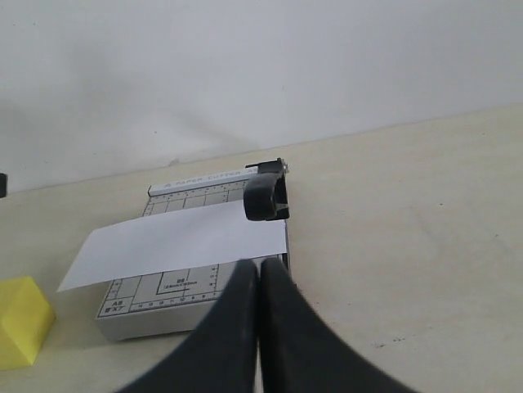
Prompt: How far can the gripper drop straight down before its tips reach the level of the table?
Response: 214 millimeters.

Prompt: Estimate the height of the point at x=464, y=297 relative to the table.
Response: 0 millimeters.

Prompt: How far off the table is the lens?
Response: 299 millimeters.

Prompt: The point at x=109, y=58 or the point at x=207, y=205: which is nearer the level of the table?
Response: The point at x=207, y=205.

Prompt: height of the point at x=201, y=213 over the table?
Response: 37 millimeters.

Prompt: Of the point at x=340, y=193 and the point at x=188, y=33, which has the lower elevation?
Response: The point at x=340, y=193.

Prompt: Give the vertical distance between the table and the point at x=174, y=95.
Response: 126 millimeters.

